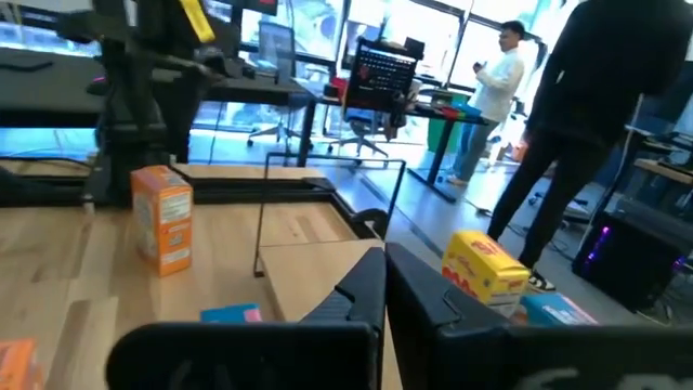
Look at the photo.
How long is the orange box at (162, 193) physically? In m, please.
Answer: 0.138
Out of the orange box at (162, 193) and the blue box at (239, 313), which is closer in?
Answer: blue box
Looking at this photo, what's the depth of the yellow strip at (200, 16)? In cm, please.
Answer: 35.4
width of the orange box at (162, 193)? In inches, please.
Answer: 2.8
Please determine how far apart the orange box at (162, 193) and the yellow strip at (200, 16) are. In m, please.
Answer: 0.198
